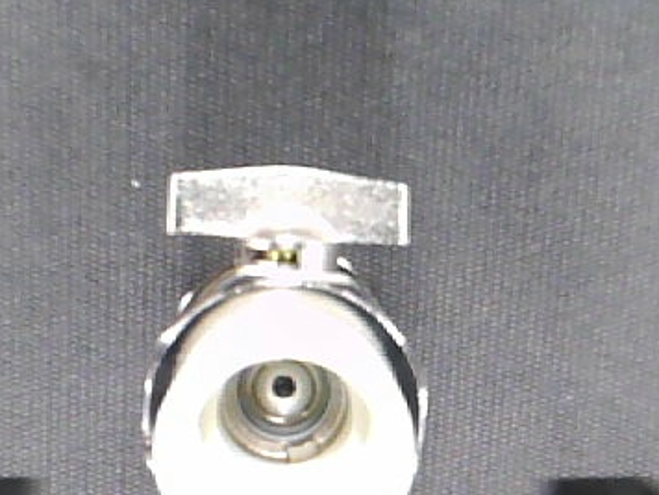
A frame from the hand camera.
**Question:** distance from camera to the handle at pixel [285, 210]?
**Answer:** About 174 mm from the camera.

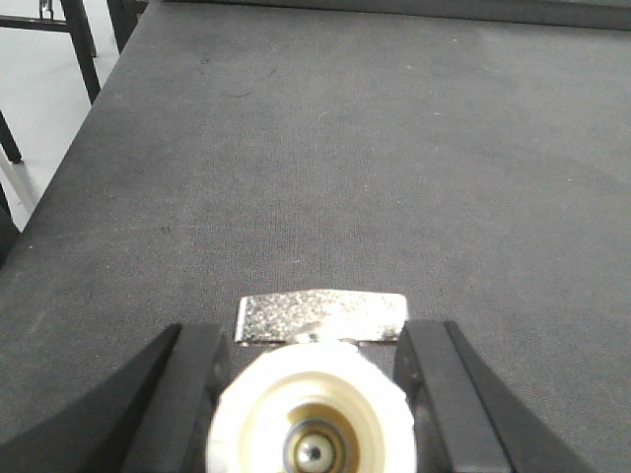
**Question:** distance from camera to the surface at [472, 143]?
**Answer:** About 579 mm from the camera.

